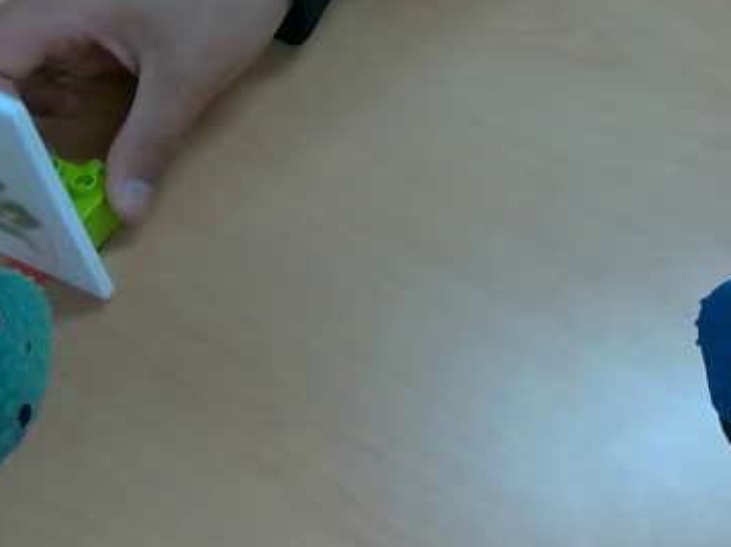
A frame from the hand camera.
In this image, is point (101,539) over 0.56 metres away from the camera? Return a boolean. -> false
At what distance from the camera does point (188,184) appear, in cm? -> The distance between the lens and point (188,184) is 34.5 centimetres.
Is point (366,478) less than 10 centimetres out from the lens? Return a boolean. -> false
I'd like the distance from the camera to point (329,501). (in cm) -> From where the picture was taken, point (329,501) is about 28.5 centimetres away.
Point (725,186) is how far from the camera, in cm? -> Point (725,186) lies at roughly 35.2 centimetres from the camera.
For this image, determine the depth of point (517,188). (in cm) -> The distance between the lens and point (517,188) is 34.9 centimetres.
